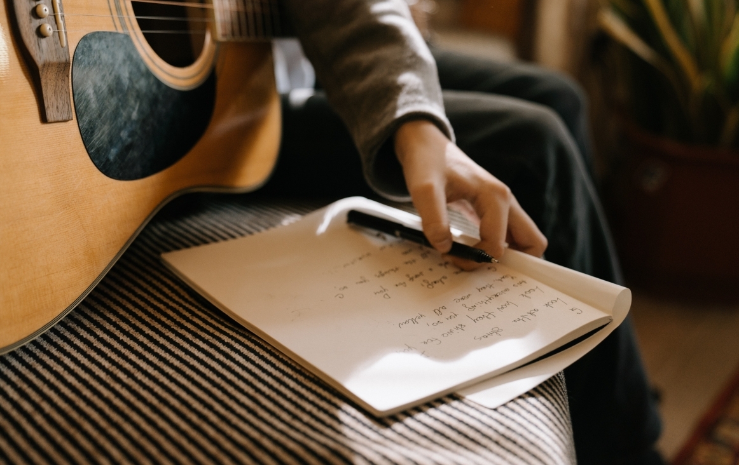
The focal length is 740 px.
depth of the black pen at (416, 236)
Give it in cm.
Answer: 52.6cm or so.
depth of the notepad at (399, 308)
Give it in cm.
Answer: 46.6cm or so.
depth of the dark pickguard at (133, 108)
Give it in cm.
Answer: 51.9cm or so.
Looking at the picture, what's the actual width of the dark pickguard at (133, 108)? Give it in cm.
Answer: I'd estimate 10.2cm.
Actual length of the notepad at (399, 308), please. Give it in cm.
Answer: Approximately 28.2cm.
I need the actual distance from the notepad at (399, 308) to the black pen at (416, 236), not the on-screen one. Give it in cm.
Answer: Roughly 7.7cm.
